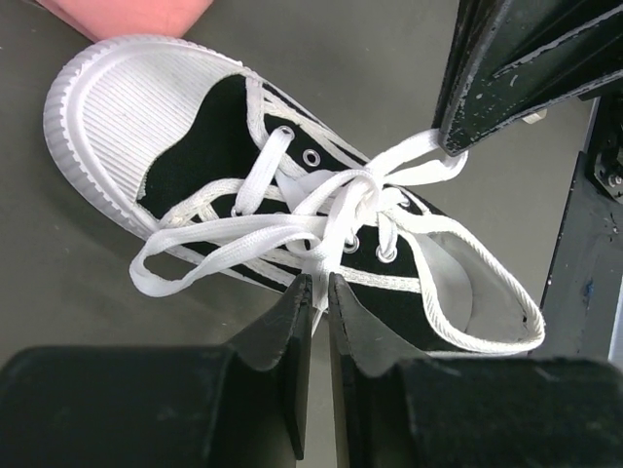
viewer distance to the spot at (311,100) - 23 cm.
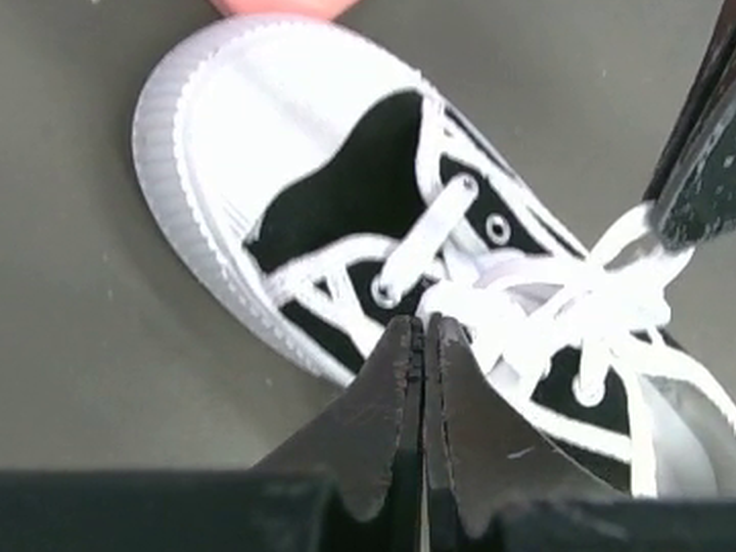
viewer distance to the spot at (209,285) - 24 cm.
